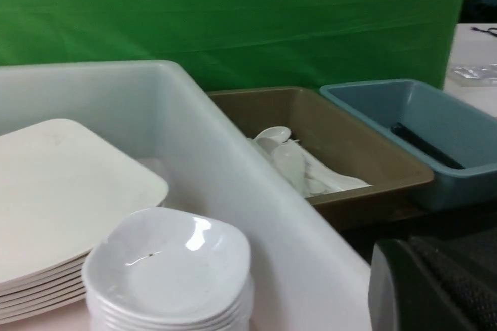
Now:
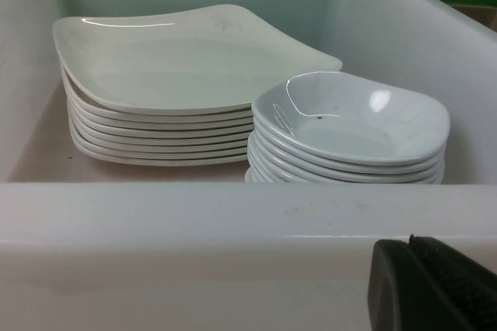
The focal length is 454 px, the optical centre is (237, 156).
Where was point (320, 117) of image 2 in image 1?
[150, 254]
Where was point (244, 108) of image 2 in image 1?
[82, 255]
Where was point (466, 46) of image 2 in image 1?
[256, 182]
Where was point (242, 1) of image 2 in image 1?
[74, 113]
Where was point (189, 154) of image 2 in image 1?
[33, 308]
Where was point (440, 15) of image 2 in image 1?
[237, 149]
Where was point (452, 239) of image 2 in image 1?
out of view
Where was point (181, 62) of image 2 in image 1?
[16, 197]
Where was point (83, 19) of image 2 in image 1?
out of view
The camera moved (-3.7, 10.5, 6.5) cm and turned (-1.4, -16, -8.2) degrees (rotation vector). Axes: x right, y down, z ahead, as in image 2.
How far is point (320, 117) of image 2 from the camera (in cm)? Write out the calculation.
Same point in image 1: (150, 254)
Lens distortion: small
Without the rotation = (150, 254) rotated by (1.4, 16, 8.2) degrees = (266, 237)
Disparity in y = 237 - 117 = 120 px
Pixels from centre = 237 - 156 = 81 px
Depth = (focal length * move down - pixels from centre * move ahead) / disparity = (454 * 10.5 - 81 * 6.5) / 120 = (4767 - 526.5) / 120 = 4240.5 / 120 = 35.3 cm
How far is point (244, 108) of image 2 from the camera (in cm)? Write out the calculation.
Same point in image 1: (82, 255)
Lens distortion: small
Without the rotation = (82, 255) rotated by (1.4, 16, 8.2) degrees = (204, 225)
Disparity in y = 225 - 108 = 117 px
Pixels from centre = 225 - 156 = 69 px
Depth = (focal length * move down - pixels from centre * move ahead) / disparity = (454 * 10.5 - 69 * 6.5) / 117 = (4767 - 448.5) / 117 = 4318.5 / 117 = 36.9 cm
